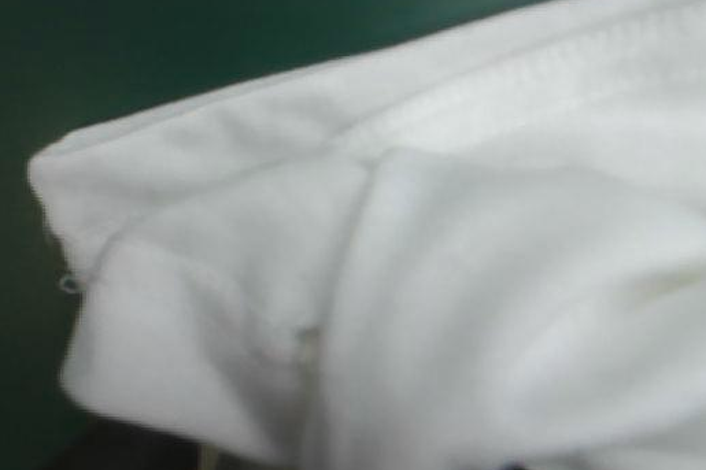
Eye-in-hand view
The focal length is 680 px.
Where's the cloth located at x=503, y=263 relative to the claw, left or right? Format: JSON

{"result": "right"}

